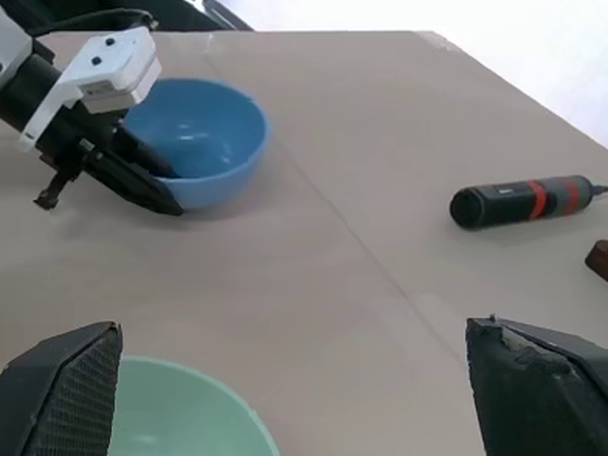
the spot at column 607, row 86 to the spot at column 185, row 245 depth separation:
51.5 cm
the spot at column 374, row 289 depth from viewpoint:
45.2 cm
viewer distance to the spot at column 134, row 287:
39.4 cm
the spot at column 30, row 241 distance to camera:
40.3 cm
